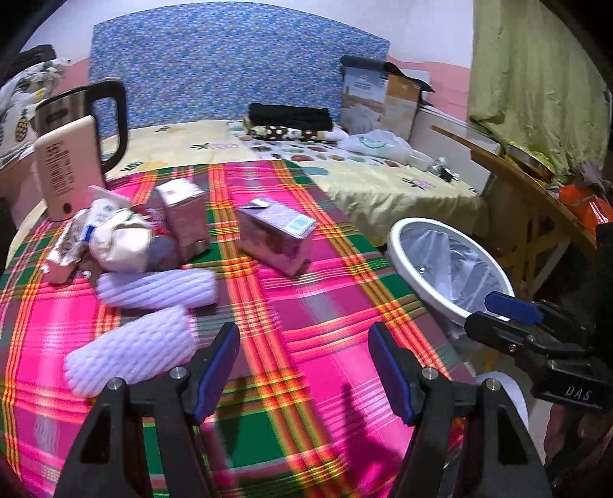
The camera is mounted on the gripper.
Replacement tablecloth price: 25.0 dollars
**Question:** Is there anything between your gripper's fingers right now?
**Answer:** No, my gripper is open and isn't holding anything.

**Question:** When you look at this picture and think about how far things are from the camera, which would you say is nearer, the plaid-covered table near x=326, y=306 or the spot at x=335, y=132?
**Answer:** the plaid-covered table near x=326, y=306

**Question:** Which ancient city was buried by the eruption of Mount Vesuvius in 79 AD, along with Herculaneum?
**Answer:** Pompeii

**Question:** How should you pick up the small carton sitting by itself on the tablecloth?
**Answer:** Grip it gently by its sides so the carton doesn't get crushed.

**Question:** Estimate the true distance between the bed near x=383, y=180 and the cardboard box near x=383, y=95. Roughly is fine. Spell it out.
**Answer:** sixty-four centimetres

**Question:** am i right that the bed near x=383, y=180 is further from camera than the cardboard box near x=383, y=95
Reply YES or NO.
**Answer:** NO

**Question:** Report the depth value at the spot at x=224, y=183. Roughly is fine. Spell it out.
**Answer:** thirty-seven centimetres

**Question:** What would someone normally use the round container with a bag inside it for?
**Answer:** It is normally used for collecting trash.

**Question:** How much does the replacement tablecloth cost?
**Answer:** 25.0 dollars

